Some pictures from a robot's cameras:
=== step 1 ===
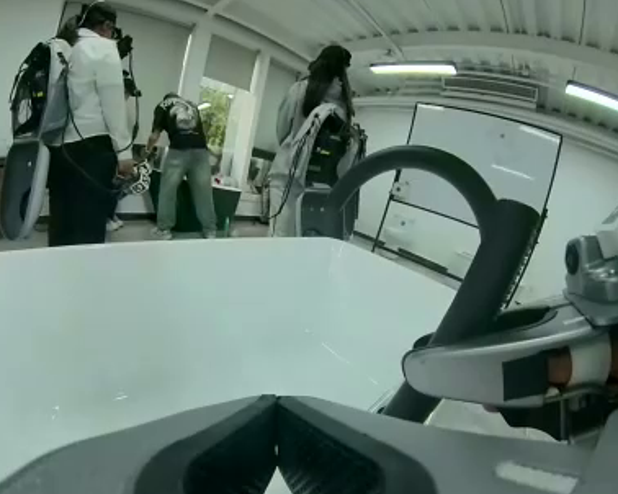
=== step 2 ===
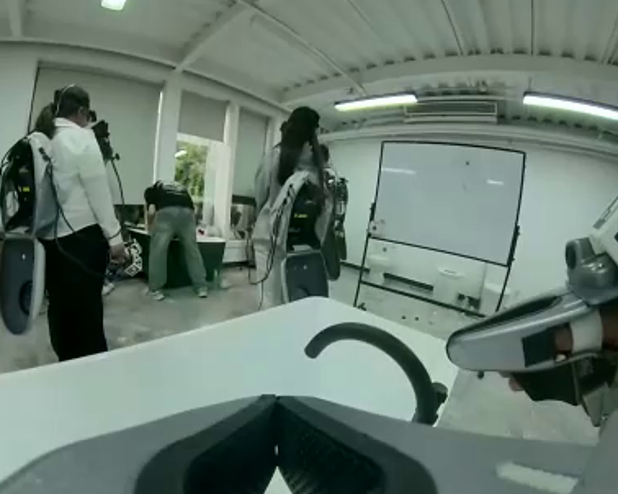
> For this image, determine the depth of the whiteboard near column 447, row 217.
about 6.4 feet
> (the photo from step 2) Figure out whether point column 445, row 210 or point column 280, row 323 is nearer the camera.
point column 280, row 323
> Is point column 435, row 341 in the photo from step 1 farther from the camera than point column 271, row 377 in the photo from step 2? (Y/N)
N
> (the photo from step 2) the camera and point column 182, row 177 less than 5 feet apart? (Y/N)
N
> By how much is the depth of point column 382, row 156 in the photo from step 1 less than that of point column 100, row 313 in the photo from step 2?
2.4 feet
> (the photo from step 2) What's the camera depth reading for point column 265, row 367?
about 3.0 feet
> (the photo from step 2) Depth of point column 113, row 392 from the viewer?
about 1.6 feet
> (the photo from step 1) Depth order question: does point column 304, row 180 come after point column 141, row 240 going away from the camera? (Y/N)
N
